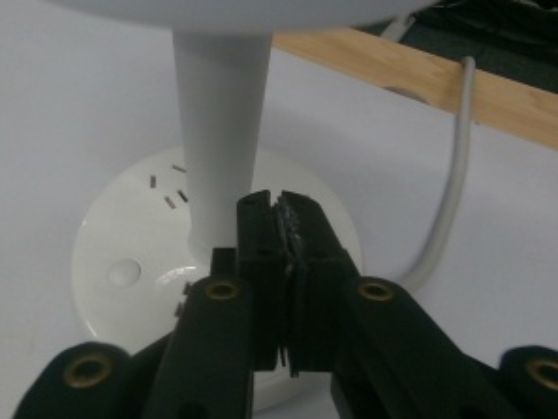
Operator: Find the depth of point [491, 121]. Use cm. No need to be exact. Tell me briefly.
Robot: The photo places point [491, 121] at a depth of 31 cm.
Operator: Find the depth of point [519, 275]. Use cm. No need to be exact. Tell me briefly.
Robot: The photo places point [519, 275] at a depth of 21 cm.
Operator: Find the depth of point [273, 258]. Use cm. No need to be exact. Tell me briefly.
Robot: The photo places point [273, 258] at a depth of 8 cm.
